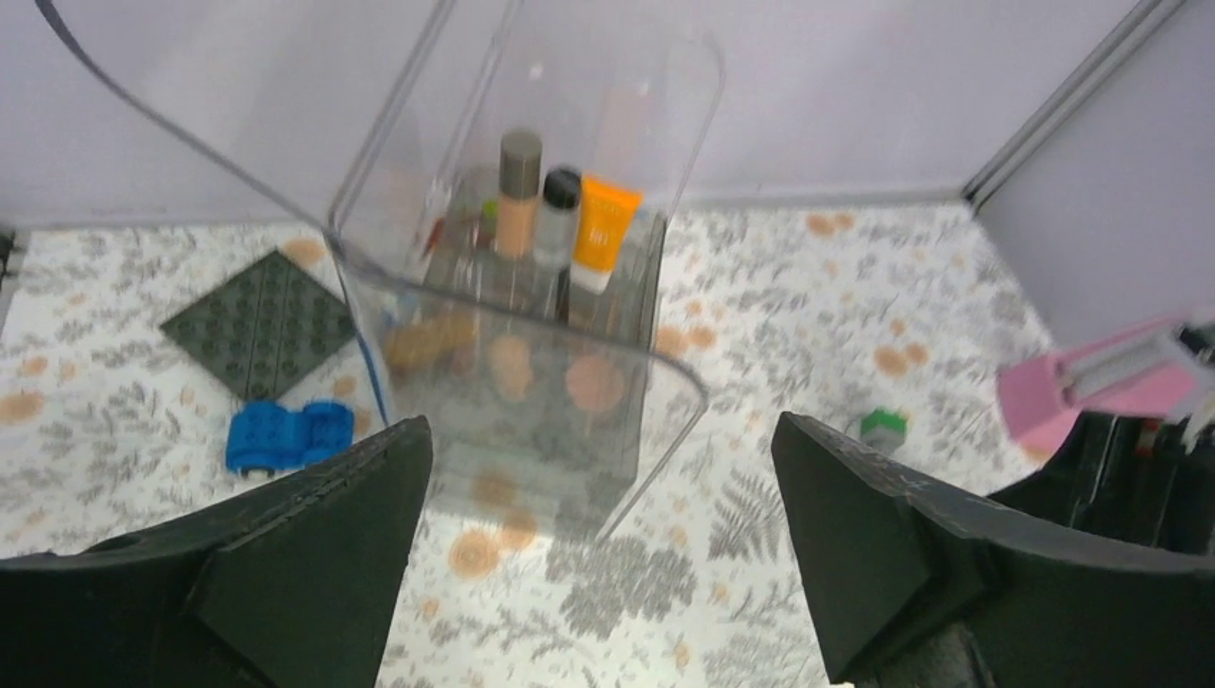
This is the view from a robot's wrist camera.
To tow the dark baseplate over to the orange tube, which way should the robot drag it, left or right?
Right
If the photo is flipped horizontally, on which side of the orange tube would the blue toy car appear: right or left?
Right
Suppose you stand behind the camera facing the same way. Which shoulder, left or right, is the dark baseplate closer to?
Left
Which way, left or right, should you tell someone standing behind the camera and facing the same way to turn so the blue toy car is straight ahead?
Left
